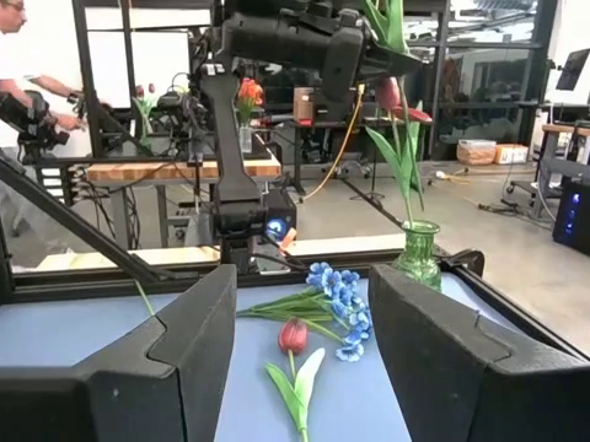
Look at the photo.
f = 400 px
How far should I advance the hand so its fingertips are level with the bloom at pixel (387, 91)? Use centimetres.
I'd say 37.2 centimetres.

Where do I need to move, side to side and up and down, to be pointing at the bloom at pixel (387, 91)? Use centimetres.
Move 11.6 centimetres right and 3.0 centimetres up.

